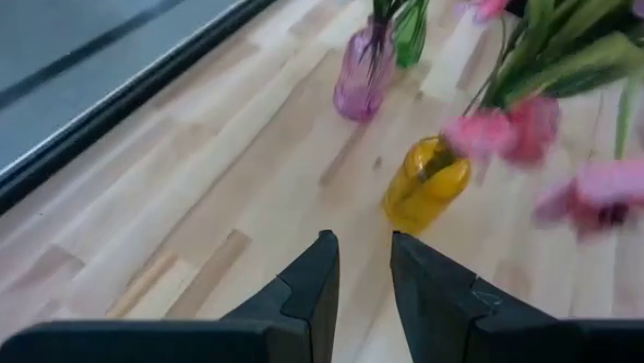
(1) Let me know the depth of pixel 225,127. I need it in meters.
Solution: 0.431
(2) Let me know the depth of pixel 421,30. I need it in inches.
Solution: 19.9
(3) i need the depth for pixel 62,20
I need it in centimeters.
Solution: 168.4
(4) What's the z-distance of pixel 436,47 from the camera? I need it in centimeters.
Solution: 56.9
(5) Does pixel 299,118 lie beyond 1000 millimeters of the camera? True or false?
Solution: False
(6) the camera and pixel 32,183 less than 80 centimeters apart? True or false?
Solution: True
